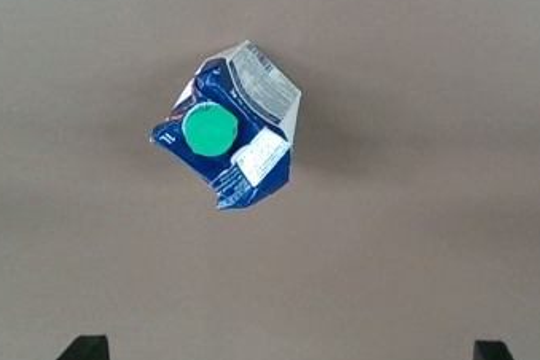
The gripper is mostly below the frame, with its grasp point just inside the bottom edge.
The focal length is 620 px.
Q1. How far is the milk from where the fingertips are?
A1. The gap is 235 mm.

